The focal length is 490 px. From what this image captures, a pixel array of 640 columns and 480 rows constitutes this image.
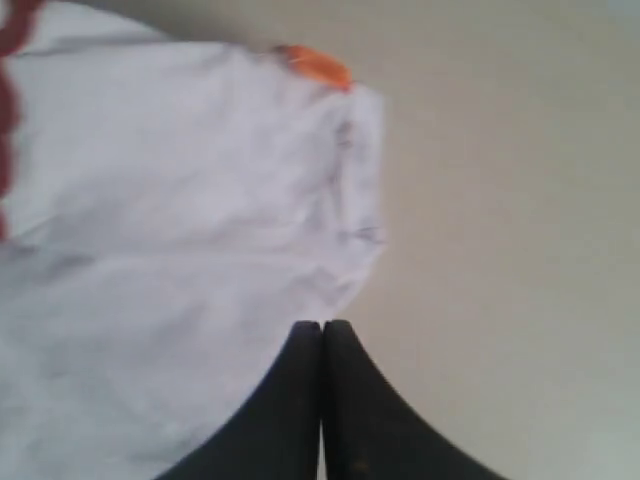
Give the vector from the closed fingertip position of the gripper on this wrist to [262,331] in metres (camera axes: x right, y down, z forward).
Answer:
(-0.034, 0.030, 0.161)

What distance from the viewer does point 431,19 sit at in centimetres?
34.6

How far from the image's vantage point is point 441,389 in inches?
11.42

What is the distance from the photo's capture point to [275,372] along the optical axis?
9.1 cm

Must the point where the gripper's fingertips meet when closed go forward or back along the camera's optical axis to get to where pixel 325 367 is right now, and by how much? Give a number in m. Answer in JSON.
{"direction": "back", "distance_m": 0.024}

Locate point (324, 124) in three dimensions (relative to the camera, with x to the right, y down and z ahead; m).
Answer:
(0.004, -0.061, 0.314)

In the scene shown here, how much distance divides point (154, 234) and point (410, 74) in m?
0.195

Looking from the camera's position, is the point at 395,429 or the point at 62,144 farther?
the point at 62,144

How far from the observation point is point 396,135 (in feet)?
1.055

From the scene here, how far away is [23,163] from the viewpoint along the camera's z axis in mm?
274

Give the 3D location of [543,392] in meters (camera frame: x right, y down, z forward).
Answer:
(0.136, 0.104, 0.300)

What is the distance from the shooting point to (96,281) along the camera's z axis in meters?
0.269

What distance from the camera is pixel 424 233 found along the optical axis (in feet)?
1.017

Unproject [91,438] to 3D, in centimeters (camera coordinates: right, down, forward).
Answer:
(-11.7, 11.2, 25.6)

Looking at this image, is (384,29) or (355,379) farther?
(384,29)

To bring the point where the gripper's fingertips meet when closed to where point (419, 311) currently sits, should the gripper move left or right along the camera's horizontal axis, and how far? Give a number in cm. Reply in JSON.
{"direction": "right", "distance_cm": 5.9}

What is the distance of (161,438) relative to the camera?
0.860ft

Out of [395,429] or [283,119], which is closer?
[395,429]

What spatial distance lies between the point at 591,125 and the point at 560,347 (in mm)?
157

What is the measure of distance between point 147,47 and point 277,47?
3.09 inches

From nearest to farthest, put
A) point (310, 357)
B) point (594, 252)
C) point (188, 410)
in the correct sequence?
1. point (310, 357)
2. point (188, 410)
3. point (594, 252)

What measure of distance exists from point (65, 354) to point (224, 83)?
17.8 centimetres

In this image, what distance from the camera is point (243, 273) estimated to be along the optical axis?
28.5 cm

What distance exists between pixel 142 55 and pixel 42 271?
5.41 inches

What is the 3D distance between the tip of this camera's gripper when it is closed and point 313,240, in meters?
0.178

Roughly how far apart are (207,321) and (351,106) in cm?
16.1

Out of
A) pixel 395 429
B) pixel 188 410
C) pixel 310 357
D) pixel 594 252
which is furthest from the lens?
pixel 594 252
